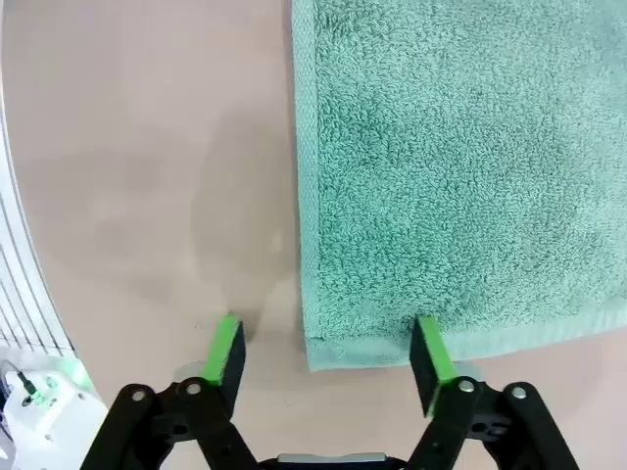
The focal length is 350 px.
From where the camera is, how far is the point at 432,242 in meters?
0.133

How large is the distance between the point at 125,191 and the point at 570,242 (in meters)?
0.192

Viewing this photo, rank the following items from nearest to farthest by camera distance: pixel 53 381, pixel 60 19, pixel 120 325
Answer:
pixel 60 19
pixel 120 325
pixel 53 381

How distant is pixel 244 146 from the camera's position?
0.392 feet

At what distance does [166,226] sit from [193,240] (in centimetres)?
1.3

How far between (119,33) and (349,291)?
0.445 ft

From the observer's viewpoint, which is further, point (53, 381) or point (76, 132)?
point (53, 381)

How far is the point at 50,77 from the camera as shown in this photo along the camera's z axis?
0.105m

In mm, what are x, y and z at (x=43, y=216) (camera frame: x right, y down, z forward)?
(-126, -12, 130)

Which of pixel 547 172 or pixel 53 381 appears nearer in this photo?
pixel 547 172

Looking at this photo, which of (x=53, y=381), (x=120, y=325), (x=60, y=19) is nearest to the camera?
(x=60, y=19)

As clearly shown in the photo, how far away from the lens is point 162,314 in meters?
0.150

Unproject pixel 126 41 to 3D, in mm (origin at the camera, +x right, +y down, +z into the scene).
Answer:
(-69, -73, 102)

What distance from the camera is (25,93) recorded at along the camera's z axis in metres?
0.106

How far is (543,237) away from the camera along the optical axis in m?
0.132

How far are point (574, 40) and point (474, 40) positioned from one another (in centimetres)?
4.9

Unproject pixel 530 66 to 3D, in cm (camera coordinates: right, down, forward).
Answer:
(8.0, -6.6, 10.4)

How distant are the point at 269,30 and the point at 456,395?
5.03 inches

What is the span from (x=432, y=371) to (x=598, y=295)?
11.9 centimetres

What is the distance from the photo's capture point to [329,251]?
135 mm

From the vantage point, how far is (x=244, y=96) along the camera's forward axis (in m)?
0.112

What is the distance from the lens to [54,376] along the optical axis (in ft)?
1.117

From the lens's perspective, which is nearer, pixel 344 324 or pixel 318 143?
pixel 318 143
